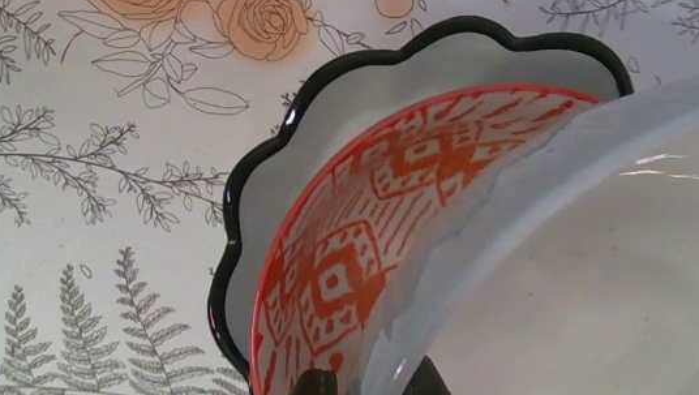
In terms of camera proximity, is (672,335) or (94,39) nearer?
(672,335)

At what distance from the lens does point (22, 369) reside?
18.4cm

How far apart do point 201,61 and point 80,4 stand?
0.132ft

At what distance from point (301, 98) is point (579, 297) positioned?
84 mm

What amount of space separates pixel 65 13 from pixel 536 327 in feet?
0.536

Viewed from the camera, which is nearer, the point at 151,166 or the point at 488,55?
the point at 488,55

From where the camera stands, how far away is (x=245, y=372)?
0.147m

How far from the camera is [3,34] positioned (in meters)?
0.170

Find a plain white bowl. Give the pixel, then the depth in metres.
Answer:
(672, 301), 0.138 metres

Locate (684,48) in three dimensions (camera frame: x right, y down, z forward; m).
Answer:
(0.116, -0.052, 0.196)

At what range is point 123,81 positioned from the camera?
0.176 metres

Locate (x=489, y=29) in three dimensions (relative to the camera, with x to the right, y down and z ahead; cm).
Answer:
(3.6, -4.3, 14.4)

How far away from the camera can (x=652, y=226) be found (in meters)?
0.133

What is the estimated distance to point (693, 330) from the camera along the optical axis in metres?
0.139

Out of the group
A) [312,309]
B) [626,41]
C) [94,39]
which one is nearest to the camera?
[312,309]

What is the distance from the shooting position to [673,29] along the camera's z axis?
19.5cm

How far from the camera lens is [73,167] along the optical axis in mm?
177

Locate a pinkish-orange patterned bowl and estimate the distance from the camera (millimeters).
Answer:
[385,223], 143 millimeters

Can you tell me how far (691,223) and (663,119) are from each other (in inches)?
2.49
